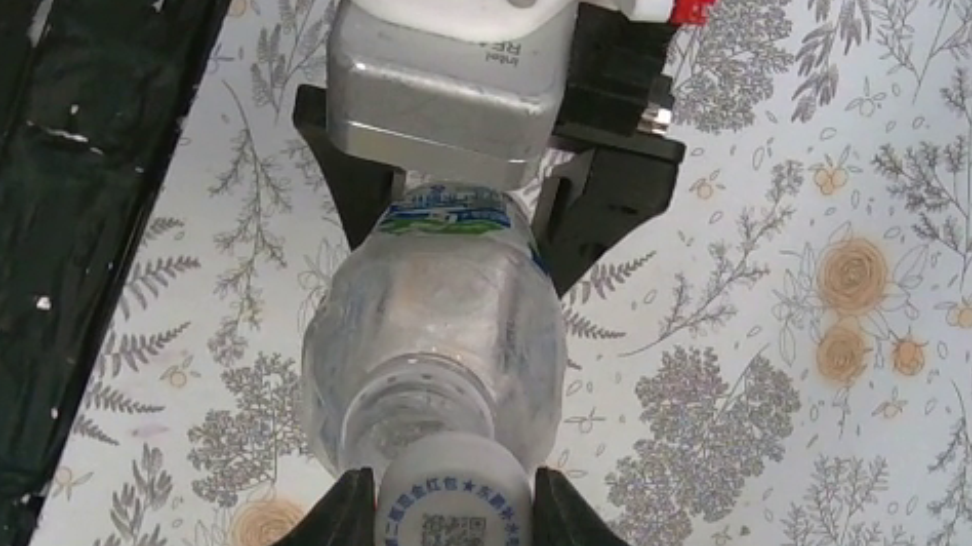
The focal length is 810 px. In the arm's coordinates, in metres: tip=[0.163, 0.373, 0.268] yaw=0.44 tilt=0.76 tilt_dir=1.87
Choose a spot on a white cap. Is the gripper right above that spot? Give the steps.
White cap: at (452, 538)
Spot straight below the gripper: (456, 488)
Offset right in the image ≈ -0.002 m
Offset up in the image ≈ -0.005 m
Image right, in the arm's axes = (cos(yaw), sin(yaw)) = (cos(0.44), sin(0.44)) = (0.905, 0.426)
Image up, in the arm's axes = (-sin(yaw), cos(yaw)) = (-0.426, 0.905)
Move = offset right × image right + offset up × image up = -0.002 × (0.905, 0.426) + (-0.005) × (-0.426, 0.905) = (0.000, -0.005) m
Goal = tip + move = (0.163, 0.373) + (0.000, -0.005) = (0.163, 0.368) m
Length of the move = √(0.000² + (-0.005)²) = 0.005 m
Lined up (within 0.02 m)? 0.005 < 0.02, so yes
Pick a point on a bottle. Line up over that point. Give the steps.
Bottle: at (433, 339)
Spot straight below the gripper: (456, 488)
Offset right in the image ≈ -0.002 m
Offset up in the image ≈ 0.026 m
Image right, in the arm's axes = (cos(yaw), sin(yaw)) = (cos(0.44), sin(0.44)) = (0.905, 0.426)
Image up, in the arm's axes = (-sin(yaw), cos(yaw)) = (-0.426, 0.905)
Move = offset right × image right + offset up × image up = -0.002 × (0.905, 0.426) + 0.026 × (-0.426, 0.905) = (-0.013, 0.023) m
Goal = tip + move = (0.163, 0.373) + (-0.013, 0.023) = (0.150, 0.396) m
Length of the move = √((-0.013)² + 0.023²) = 0.026 m
Lined up before moving (within 0.02 m)? 0.026 ≥ 0.02, so no
